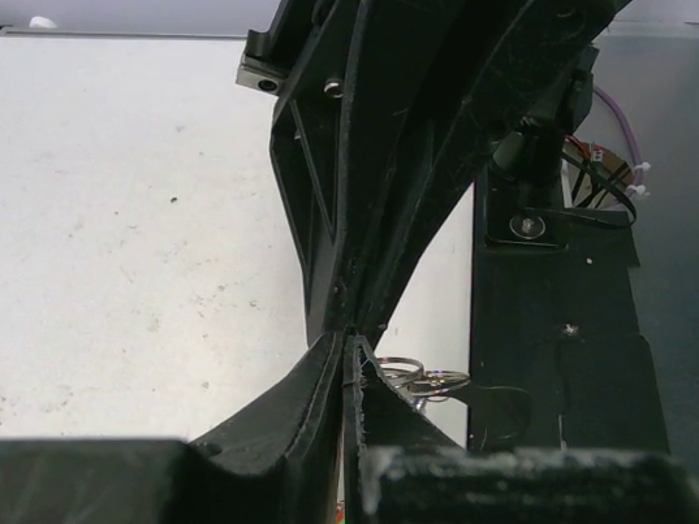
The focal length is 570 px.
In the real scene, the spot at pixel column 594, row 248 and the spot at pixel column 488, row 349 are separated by 5.5 inches, point to point.
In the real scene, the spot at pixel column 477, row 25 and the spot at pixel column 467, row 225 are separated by 14.6 inches, point to point.
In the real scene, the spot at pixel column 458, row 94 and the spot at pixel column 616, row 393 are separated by 12.7 inches, point to point.
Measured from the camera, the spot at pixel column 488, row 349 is 16.6 inches away.
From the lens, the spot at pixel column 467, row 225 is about 19.9 inches away.
